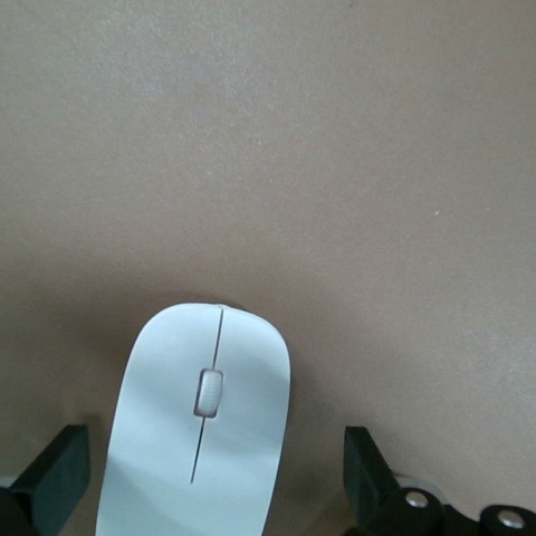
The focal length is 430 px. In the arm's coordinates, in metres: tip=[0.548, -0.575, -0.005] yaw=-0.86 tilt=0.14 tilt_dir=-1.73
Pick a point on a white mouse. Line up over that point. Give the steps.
White mouse: pixel (200, 415)
Going straight down, the gripper lands at: (217, 436)
Gap right in the picture ≈ -0.006 m
Gap up in the picture ≈ 0.014 m
Picture right, in the arm's axes = (cos(yaw), sin(yaw)) = (cos(-0.86), sin(-0.86)) = (0.652, -0.758)
Picture up, in the arm's axes = (-sin(yaw), cos(yaw)) = (0.758, 0.652)
Move = gap right × picture right + gap up × picture up = -0.006 × (0.652, -0.758) + 0.014 × (0.758, 0.652) = (0.007, 0.014) m
New position = tip + move = (0.548, -0.575) + (0.007, 0.014) = (0.555, -0.561) m
Distance to move = √(0.007² + 0.014²) = 0.016 m
Lined up already (within 0.02 m)? 0.016 < 0.02, so yes
